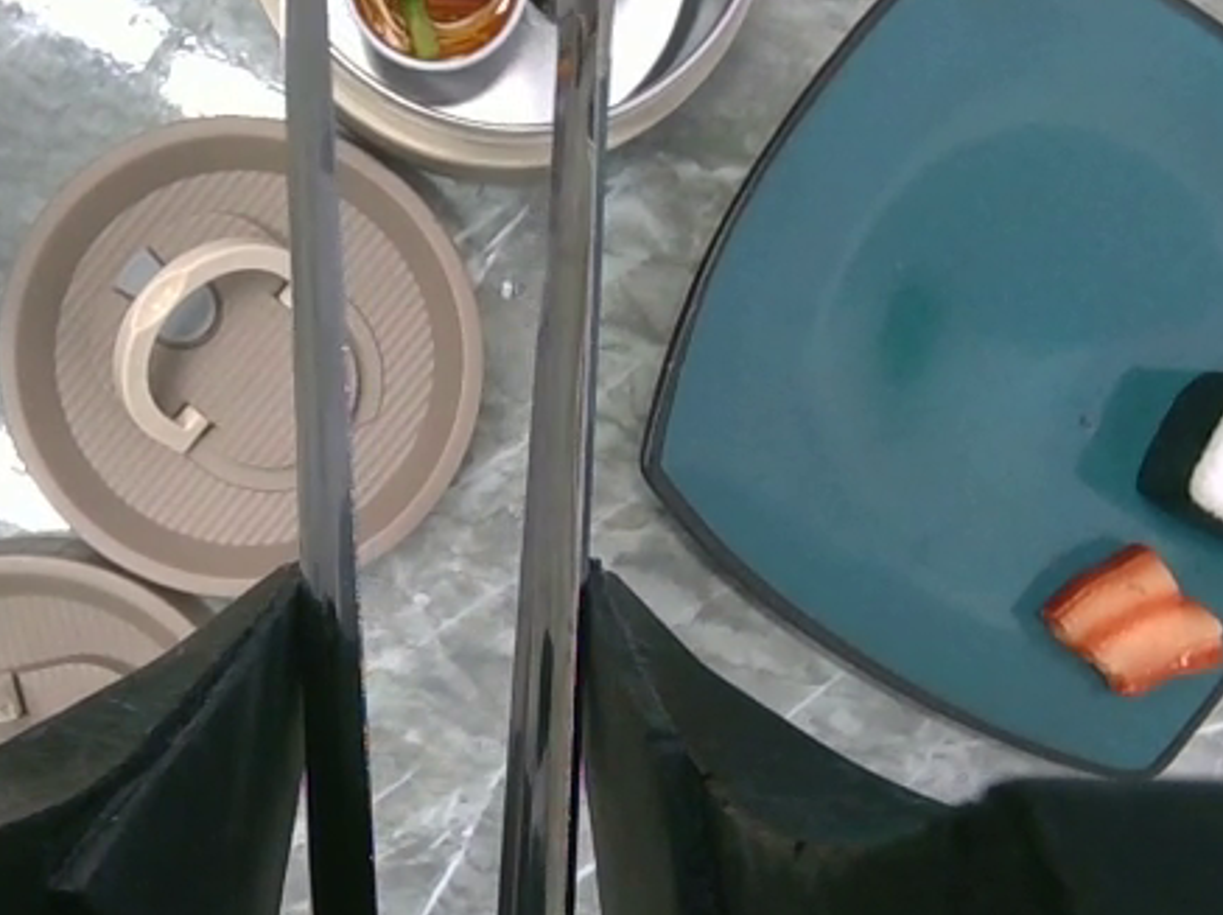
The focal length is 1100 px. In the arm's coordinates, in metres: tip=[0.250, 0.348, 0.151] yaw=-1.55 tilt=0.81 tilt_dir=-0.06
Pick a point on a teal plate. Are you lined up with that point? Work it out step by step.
Teal plate: pixel (1042, 202)
Spot straight below the gripper: (426, 496)
Error right in the picture ≈ 0.161 m
Error up in the picture ≈ 0.074 m
Picture right, in the arm's axes = (cos(yaw), sin(yaw)) = (cos(-1.55), sin(-1.55)) = (0.021, -1.000)
Picture up, in the arm's axes = (-sin(yaw), cos(yaw)) = (1.000, 0.021)
Move = error right · picture right + error up · picture up = 0.161 · (0.021, -1.000) + 0.074 · (1.000, 0.021) = (0.077, -0.159) m
Target = tip + move = (0.250, 0.348) + (0.077, -0.159) = (0.327, 0.189) m
Length of the move = √(0.077² + (-0.159)²) = 0.177 m
Lined up (within 0.02 m)? 0.177 ≥ 0.02, so no
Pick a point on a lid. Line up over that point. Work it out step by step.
Lid: pixel (9, 630)
Spot straight below the gripper: (426, 496)
Error right in the picture ≈ -0.102 m
Error up in the picture ≈ -0.032 m
Picture right, in the arm's axes = (cos(yaw), sin(yaw)) = (cos(-1.55), sin(-1.55)) = (0.021, -1.000)
Picture up, in the arm's axes = (-sin(yaw), cos(yaw)) = (1.000, 0.021)
Move = error right · picture right + error up · picture up = -0.102 · (0.021, -1.000) + (-0.032) · (1.000, 0.021) = (-0.034, 0.101) m
Target = tip + move = (0.250, 0.348) + (-0.034, 0.101) = (0.216, 0.449) m
Length of the move = √((-0.034)² + 0.101²) = 0.107 m
Lined up before the move (within 0.02 m)? 0.107 ≥ 0.02, so no
